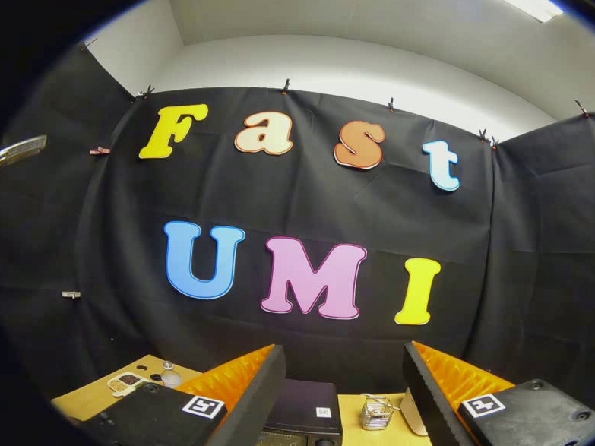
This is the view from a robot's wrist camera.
What depth would a depth sensor at the camera report for the toaster oven at <302, 422>?
About 32 centimetres from the camera.
Less than 200 centimetres between the lens and the spot at <424, 164>? (yes/no)
Yes.
how far away is the spot at <292, 272> from the camera in this shot
That's 84 centimetres.
Under 200 centimetres from the camera, the spot at <387, 230>? (yes/no)
Yes.
At what distance from the camera does the spot at <433, 333> appear?
Roughly 78 centimetres from the viewpoint.
How much distance lies between the toaster oven at <302, 422> and the spot at <308, 112>, point to point?
Roughly 118 centimetres.
